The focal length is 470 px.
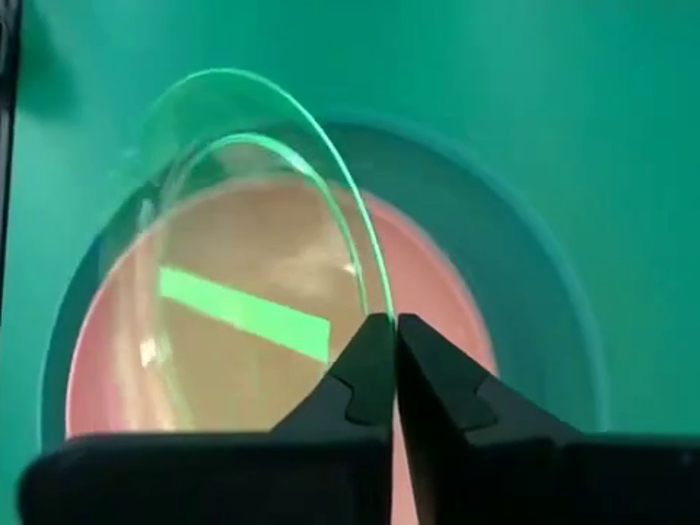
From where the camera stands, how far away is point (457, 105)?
0.246 meters

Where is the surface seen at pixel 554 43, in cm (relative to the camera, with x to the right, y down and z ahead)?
(10.4, -11.2, 23.9)

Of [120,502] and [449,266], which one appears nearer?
[120,502]

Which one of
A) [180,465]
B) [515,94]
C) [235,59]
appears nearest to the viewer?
[180,465]

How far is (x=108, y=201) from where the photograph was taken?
0.960ft

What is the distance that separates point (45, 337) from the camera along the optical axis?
28.8cm

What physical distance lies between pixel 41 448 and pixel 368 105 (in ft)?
0.845

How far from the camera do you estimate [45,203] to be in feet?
0.999

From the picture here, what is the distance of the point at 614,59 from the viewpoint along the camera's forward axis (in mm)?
230

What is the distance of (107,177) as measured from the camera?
0.970 feet

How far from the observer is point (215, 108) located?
0.281m

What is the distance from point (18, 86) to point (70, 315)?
0.187m

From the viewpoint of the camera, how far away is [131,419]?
0.235 m

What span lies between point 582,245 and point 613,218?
1.9 cm

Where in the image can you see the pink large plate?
[438, 315]

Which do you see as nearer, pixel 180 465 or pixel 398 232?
pixel 180 465

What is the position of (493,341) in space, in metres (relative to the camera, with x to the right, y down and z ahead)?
(0.066, 0.036, 0.216)

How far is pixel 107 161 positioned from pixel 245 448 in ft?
1.020
